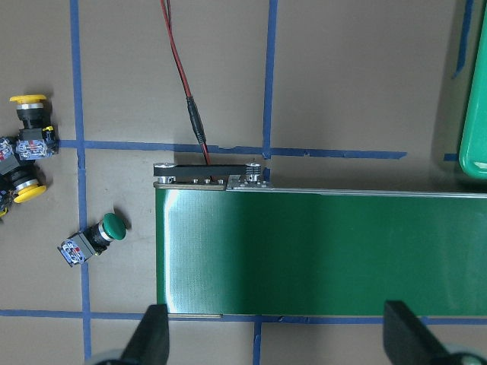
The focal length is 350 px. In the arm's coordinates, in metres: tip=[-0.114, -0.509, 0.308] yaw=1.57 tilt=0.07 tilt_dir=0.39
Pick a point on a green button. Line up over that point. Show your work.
Green button: at (114, 226)
Spot straight below the gripper: (250, 197)
Gap right in the image ≈ -0.176 m
Gap up in the image ≈ -0.047 m
Image right, in the arm's axes = (cos(yaw), sin(yaw)) = (cos(1.57), sin(1.57)) = (0.001, 1.000)
Image up, in the arm's axes = (-sin(yaw), cos(yaw)) = (-1.000, 0.001)
Move = gap right × image right + gap up × image up = -0.176 × (0.001, 1.000) + (-0.047) × (-1.000, 0.001) = (0.047, -0.176) m
New position = tip + move = (-0.114, -0.509) + (0.047, -0.176) = (-0.067, -0.685) m
Length of the move = √(0.047² + (-0.176)²) = 0.182 m
Lined up before the move (within 0.02 m)? 0.182 ≥ 0.02, so no
